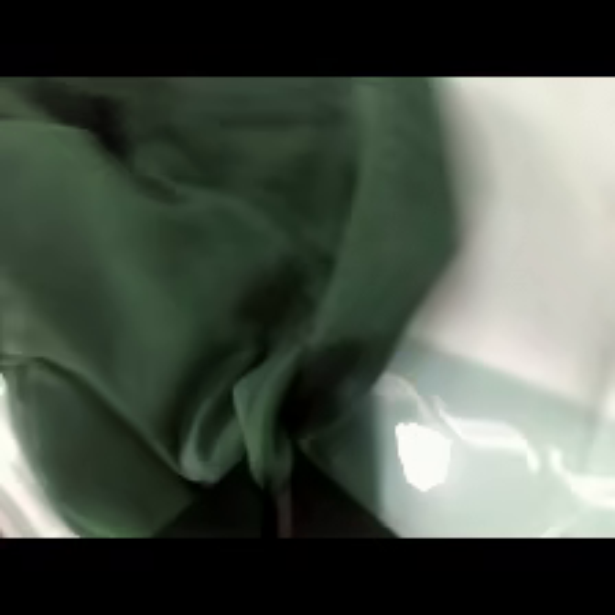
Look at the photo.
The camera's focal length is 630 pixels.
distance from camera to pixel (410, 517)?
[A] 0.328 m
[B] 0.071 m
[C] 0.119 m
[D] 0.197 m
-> D
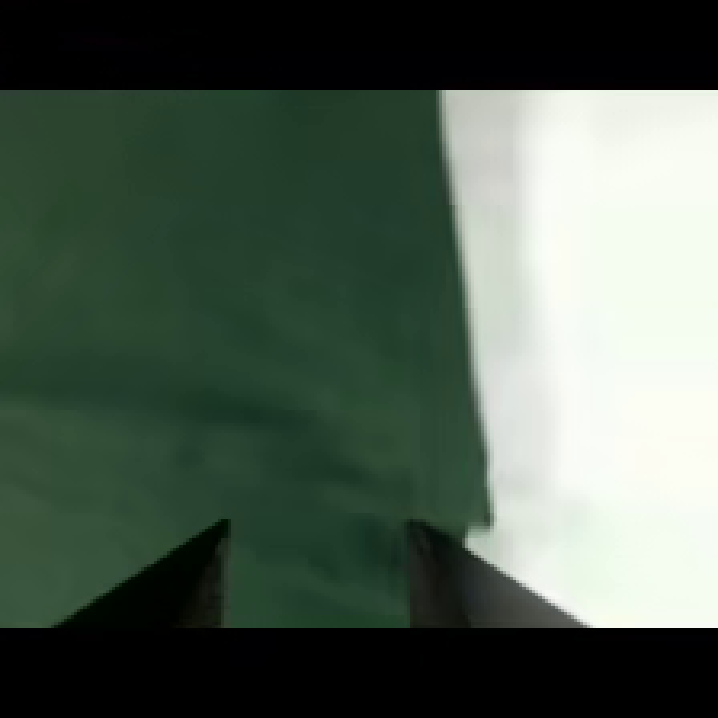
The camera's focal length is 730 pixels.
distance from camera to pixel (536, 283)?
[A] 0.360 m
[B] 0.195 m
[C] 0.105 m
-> B
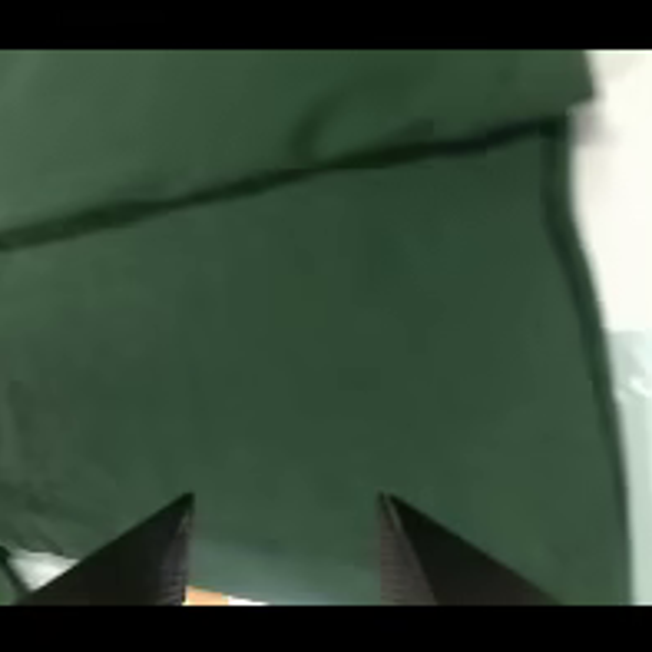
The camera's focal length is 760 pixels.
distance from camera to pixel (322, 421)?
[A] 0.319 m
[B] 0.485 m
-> A
